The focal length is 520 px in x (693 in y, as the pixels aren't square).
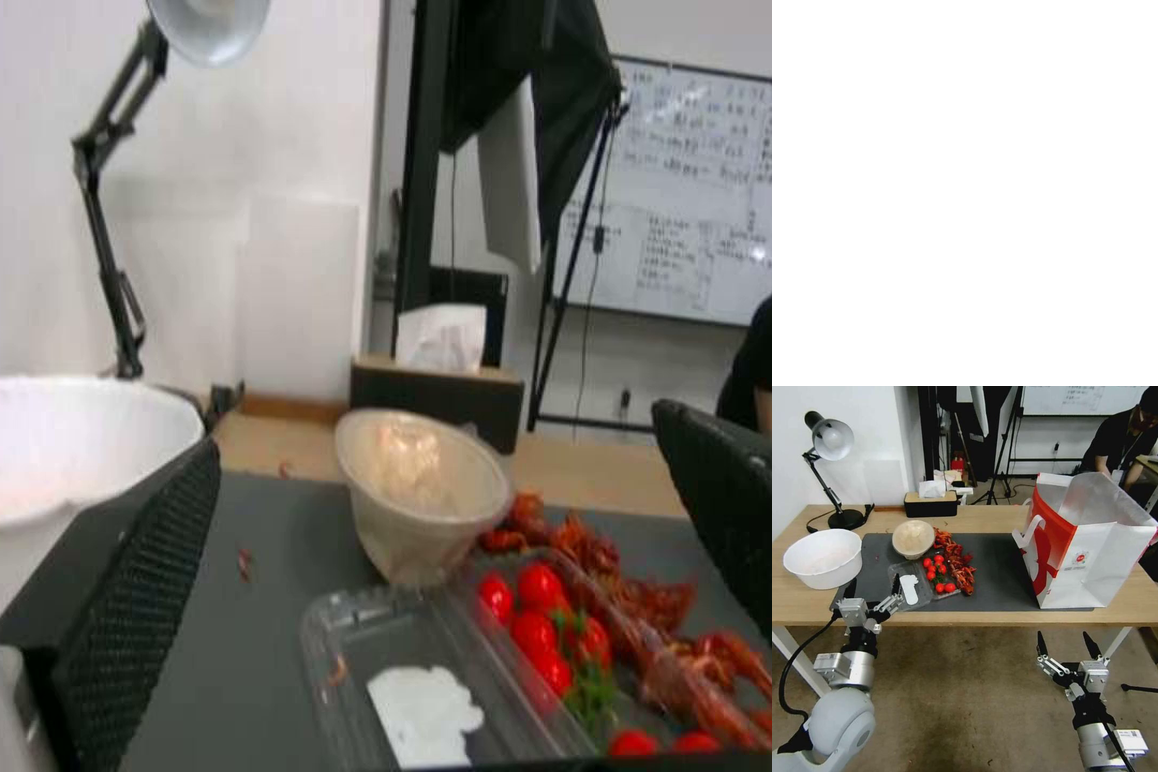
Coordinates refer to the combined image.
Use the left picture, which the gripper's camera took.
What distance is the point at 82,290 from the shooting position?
0.77 metres

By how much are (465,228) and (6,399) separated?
2417 mm

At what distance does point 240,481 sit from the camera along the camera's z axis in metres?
0.53

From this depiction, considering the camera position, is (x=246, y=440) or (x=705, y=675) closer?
(x=705, y=675)

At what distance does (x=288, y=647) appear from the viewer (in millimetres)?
336

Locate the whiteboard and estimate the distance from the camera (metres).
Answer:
[723,193], 2.390 metres

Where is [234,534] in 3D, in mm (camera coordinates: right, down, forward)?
(-130, 95, 443)

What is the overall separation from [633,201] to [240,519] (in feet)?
8.09

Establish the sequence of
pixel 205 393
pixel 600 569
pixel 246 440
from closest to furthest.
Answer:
pixel 600 569
pixel 246 440
pixel 205 393

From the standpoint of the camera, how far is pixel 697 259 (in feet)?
8.08

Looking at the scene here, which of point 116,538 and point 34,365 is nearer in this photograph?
point 116,538

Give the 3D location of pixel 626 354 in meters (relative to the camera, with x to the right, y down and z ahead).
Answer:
(1.274, -0.126, 2.747)

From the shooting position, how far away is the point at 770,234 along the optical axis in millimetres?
2412

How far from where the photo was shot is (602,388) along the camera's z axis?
2.79 metres

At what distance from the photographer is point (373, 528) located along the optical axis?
36.9cm

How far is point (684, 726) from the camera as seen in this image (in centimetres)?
29.1

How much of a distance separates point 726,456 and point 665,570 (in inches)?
17.16

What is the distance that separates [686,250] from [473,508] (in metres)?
2.53
